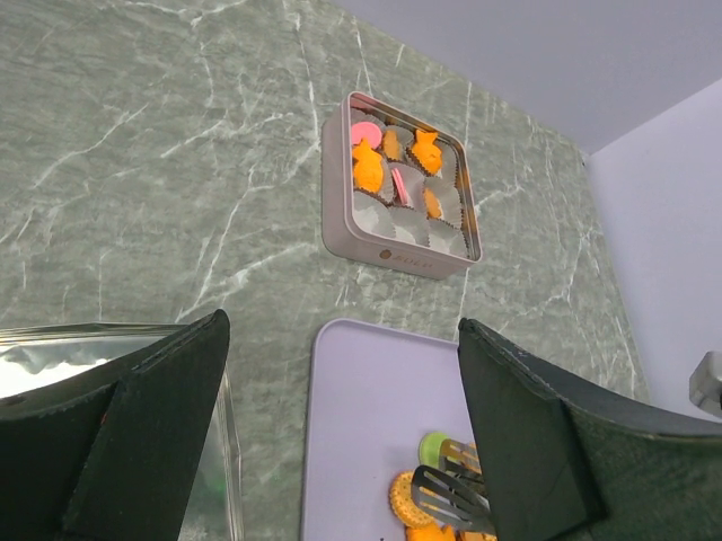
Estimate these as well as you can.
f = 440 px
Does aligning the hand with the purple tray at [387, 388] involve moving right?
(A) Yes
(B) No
(A)
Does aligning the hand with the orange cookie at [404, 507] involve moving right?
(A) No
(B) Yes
(B)
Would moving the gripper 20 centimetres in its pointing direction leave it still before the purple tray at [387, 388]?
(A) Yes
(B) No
(B)
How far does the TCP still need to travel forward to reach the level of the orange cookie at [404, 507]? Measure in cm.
0.5 centimetres
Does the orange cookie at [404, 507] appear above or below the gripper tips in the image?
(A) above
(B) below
(B)
